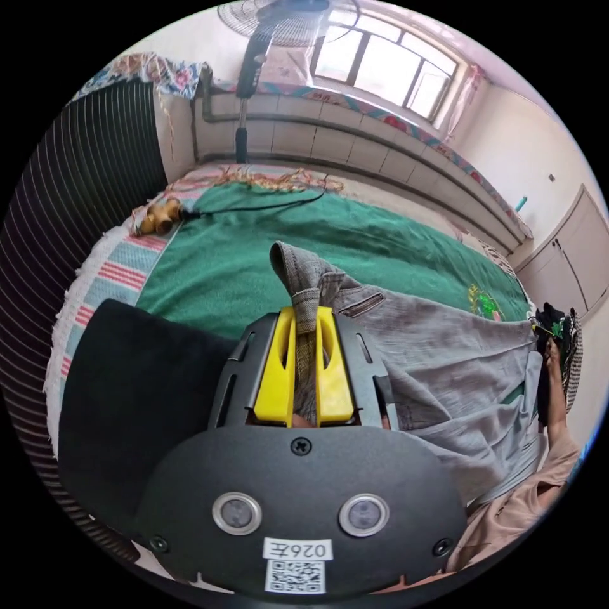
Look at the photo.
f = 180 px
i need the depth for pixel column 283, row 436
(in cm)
Approx. 5.0 centimeters

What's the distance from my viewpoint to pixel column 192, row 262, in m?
Approx. 0.380 meters

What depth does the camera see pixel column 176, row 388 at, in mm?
Approx. 235 millimeters

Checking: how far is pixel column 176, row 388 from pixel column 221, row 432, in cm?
Approx. 27.9 centimeters

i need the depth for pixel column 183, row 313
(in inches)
Approx. 12.7 inches

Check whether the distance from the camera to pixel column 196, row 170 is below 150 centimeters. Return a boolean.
True

